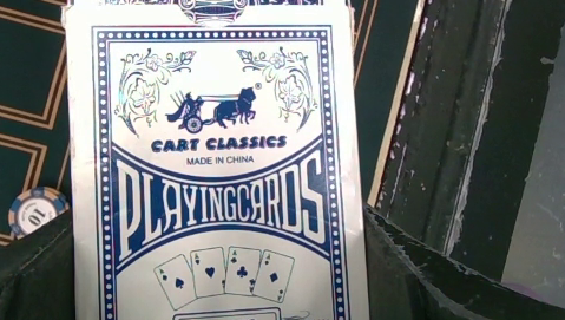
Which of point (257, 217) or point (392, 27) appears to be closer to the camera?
point (257, 217)

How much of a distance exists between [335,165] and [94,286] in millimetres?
57

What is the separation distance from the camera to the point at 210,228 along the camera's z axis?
0.110 m

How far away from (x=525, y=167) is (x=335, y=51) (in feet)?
1.140

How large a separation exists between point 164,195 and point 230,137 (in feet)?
0.062

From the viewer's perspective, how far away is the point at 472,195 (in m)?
0.408

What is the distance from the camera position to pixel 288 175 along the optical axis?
11.2 centimetres

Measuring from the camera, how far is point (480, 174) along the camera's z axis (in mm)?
408

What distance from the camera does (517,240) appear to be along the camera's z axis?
0.413m

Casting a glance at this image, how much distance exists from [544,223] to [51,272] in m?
0.410

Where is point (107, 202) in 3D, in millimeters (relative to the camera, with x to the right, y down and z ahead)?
(-37, 9, 106)

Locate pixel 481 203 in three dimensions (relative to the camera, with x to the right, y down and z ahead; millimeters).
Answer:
(156, 34, 409)

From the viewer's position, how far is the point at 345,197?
0.114m

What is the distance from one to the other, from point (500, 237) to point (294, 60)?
35.2 centimetres

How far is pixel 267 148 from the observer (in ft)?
0.367

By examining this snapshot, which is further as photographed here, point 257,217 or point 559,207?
point 559,207

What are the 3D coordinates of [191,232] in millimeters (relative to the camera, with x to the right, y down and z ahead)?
(-20, 15, 109)

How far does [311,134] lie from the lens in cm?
11.4

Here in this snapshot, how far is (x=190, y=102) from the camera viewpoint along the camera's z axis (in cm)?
11.0

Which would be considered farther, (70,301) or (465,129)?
(465,129)
